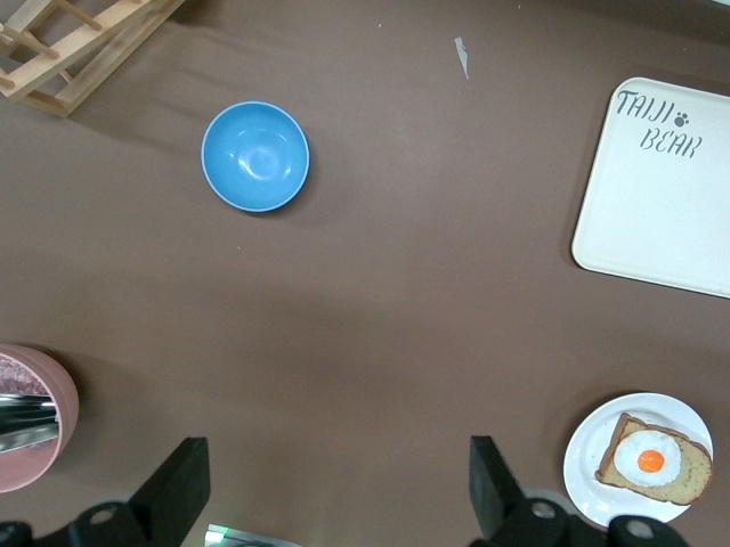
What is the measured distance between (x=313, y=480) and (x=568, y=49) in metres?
0.715

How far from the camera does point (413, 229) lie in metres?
0.618

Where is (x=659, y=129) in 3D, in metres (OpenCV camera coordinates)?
(0.399, -0.205, 0.600)

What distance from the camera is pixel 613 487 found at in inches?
26.39

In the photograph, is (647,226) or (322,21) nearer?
(322,21)

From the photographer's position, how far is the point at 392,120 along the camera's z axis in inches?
23.41

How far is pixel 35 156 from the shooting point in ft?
1.942

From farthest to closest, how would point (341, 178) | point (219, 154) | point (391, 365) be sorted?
point (391, 365) → point (341, 178) → point (219, 154)

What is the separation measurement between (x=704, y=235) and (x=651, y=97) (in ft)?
0.687

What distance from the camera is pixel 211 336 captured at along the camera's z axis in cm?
63.6

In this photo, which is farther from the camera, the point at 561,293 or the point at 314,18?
the point at 561,293

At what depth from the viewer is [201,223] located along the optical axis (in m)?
0.611

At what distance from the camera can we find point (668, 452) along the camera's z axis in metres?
0.636

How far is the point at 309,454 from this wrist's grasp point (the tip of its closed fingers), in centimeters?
54.9

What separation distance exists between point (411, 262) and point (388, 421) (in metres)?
0.241

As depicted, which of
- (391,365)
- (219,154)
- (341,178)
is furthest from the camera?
(391,365)

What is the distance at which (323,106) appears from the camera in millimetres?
590

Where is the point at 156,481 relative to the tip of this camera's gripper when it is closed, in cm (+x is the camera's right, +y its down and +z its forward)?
(-4.8, -0.7, -4.5)

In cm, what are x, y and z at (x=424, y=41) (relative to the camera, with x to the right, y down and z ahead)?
(7.4, -31.3, 57.9)

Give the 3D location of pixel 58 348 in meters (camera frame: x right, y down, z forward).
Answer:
(-0.449, 0.101, 0.635)

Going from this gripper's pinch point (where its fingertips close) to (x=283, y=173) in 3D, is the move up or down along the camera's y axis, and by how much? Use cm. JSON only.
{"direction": "up", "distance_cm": 20.2}

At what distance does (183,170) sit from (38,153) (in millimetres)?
195

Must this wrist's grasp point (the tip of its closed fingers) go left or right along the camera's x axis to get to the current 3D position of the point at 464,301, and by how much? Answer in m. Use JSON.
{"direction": "right", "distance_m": 0.148}

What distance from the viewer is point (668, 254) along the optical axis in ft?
2.060

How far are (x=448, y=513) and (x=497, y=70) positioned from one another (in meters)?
0.657

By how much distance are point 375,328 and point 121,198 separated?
1.300 ft

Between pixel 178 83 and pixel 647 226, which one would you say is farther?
pixel 647 226
